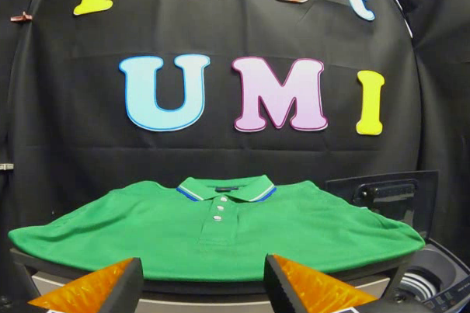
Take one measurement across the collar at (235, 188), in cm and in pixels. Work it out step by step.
Physical size ~ 16.4 cm
Edge pixels: (178, 190), (276, 188)
Apparent size = sqrt((276 - 178)**2 + (190 - 188)**2) = 98 px
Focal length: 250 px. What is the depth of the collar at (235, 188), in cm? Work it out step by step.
Depth = focal length * physical size / apparent size = 250 * 16.4 / 98 = 41.8 cm
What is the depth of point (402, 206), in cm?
51.1
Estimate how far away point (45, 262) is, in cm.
17.2
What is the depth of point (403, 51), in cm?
91.8
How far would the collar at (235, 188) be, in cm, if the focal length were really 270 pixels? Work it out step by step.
Depth = focal length * physical size / apparent size = 270 * 16.4 / 98 = 45.2 cm
